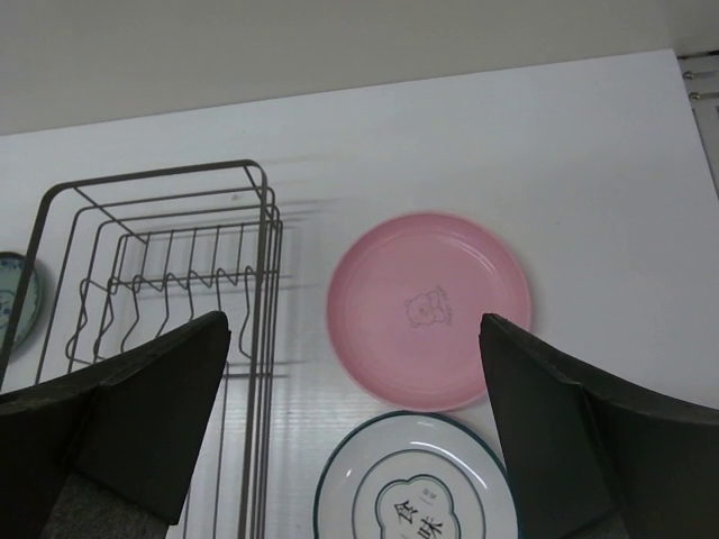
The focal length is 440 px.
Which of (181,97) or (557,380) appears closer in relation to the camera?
(557,380)

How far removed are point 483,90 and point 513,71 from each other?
4.4 cm

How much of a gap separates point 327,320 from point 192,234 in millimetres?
220

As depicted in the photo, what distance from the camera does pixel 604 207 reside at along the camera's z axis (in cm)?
45.4

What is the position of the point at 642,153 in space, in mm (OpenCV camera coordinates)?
(290, -120, 465)

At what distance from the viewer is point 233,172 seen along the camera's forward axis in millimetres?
559

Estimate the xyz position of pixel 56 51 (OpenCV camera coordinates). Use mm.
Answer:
(-368, -253, 513)

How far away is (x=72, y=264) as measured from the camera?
559 mm

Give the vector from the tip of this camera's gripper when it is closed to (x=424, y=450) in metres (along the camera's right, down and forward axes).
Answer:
(0.056, 0.151, 0.256)

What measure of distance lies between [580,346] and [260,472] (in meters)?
0.330

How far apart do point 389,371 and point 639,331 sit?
238 millimetres

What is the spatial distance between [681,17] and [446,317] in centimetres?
40.4

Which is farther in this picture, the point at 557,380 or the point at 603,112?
the point at 603,112

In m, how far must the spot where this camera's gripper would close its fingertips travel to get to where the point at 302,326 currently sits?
0.333

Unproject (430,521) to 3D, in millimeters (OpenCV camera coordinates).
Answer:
(54, 225, 386)

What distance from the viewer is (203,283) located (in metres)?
0.505

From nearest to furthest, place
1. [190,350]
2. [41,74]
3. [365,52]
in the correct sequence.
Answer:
[190,350]
[365,52]
[41,74]

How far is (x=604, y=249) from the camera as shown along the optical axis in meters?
0.439

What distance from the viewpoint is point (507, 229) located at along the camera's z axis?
46.5 cm

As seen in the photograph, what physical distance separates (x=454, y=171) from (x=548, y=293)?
170 mm

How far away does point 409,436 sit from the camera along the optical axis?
0.409m

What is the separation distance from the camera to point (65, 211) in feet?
1.940

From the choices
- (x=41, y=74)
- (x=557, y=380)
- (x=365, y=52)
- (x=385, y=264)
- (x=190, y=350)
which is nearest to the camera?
(x=557, y=380)

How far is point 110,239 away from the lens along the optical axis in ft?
1.842

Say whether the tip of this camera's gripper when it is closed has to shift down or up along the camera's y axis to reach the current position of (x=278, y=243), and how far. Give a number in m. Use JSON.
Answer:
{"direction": "up", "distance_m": 0.046}

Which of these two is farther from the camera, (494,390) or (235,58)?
(235,58)

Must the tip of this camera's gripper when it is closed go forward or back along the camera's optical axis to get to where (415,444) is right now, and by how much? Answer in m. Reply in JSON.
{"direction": "forward", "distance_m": 0.258}
